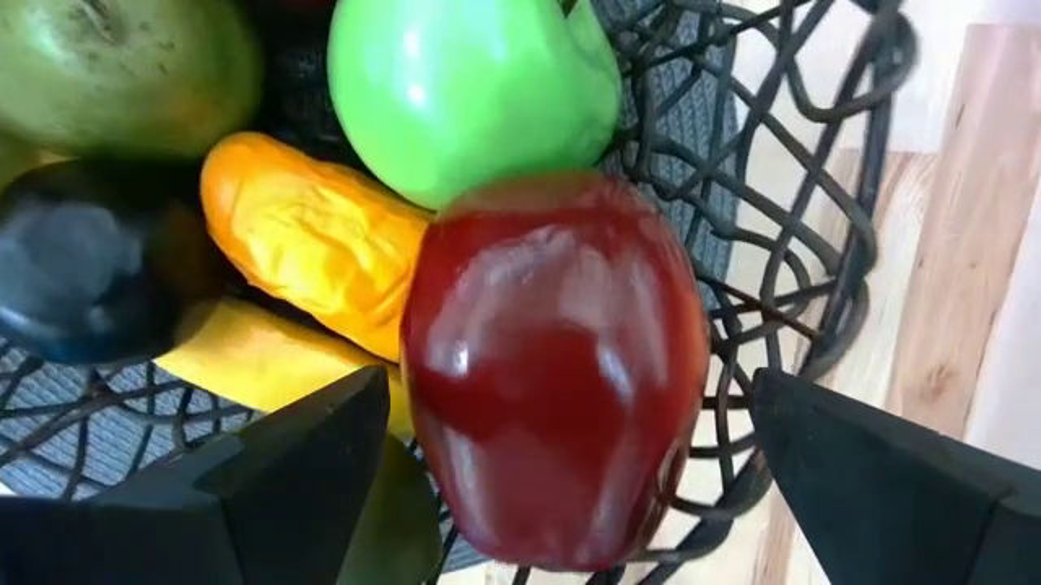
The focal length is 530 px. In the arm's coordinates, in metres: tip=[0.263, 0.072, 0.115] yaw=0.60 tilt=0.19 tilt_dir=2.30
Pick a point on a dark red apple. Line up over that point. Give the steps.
Dark red apple: pixel (553, 358)
Spot straight below the gripper: (573, 389)
Gap right in the picture ≈ -0.005 m
Gap up in the picture ≈ 0.009 m
Picture right, in the arm's axes = (cos(yaw), sin(yaw)) = (cos(0.60), sin(0.60)) = (0.825, 0.565)
Picture up, in the arm's axes = (-sin(yaw), cos(yaw)) = (-0.565, 0.825)
Move = gap right × picture right + gap up × picture up = -0.005 × (0.825, 0.565) + 0.009 × (-0.565, 0.825) = (-0.009, 0.005) m
Goal = tip + move = (0.263, 0.072) + (-0.009, 0.005) = (0.254, 0.077) m
Length of the move = √((-0.009)² + 0.005²) = 0.010 m
Lined up before moving (within 0.02 m)? 0.010 < 0.02, so yes
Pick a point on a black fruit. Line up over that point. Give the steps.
Black fruit: pixel (82, 267)
Spot straight below the gripper: (573, 389)
Gap right in the picture ≈ -0.125 m
Gap up in the picture ≈ 0.023 m
Picture right, in the arm's axes = (cos(yaw), sin(yaw)) = (cos(0.60), sin(0.60)) = (0.825, 0.565)
Picture up, in the arm's axes = (-sin(yaw), cos(yaw)) = (-0.565, 0.825)
Move = gap right × picture right + gap up × picture up = -0.125 × (0.825, 0.565) + 0.023 × (-0.565, 0.825) = (-0.116, -0.052) m
Goal = tip + move = (0.263, 0.072) + (-0.116, -0.052) = (0.147, 0.020) m
Length of the move = √((-0.116)² + (-0.052)²) = 0.127 m
Lined up before moving (within 0.02 m)? 0.127 ≥ 0.02, so no
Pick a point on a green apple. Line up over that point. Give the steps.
Green apple: pixel (464, 90)
Spot straight below the gripper: (573, 389)
Gap right in the picture ≈ -0.024 m
Gap up in the picture ≈ 0.064 m
Picture right, in the arm's axes = (cos(yaw), sin(yaw)) = (cos(0.60), sin(0.60)) = (0.825, 0.565)
Picture up, in the arm's axes = (-sin(yaw), cos(yaw)) = (-0.565, 0.825)
Move = gap right × picture right + gap up × picture up = -0.024 × (0.825, 0.565) + 0.064 × (-0.565, 0.825) = (-0.056, 0.039) m
Goal = tip + move = (0.263, 0.072) + (-0.056, 0.039) = (0.207, 0.111) m
Length of the move = √((-0.056)² + 0.039²) = 0.068 m
Lined up before moving (within 0.02 m)? 0.068 ≥ 0.02, so no
